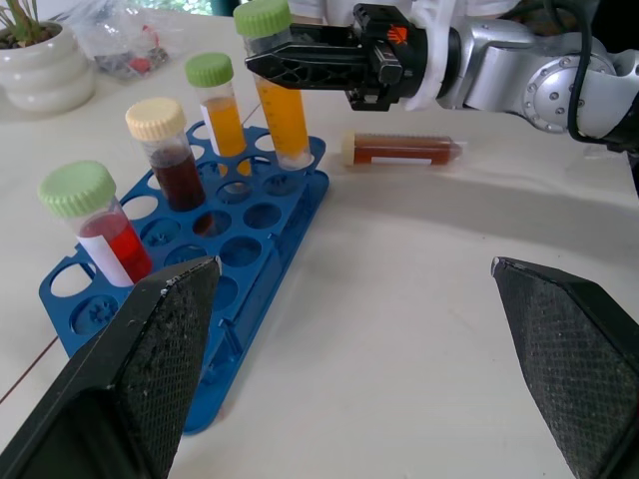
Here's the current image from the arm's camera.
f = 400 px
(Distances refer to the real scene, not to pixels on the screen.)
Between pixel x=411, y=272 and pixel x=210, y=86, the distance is 20.1 cm.
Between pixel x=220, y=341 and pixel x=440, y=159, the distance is 26.4 cm.
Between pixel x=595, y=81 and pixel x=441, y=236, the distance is 14.4 cm.
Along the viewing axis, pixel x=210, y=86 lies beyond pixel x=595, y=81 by 4.3 cm.
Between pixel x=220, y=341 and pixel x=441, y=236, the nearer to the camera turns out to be pixel x=220, y=341.
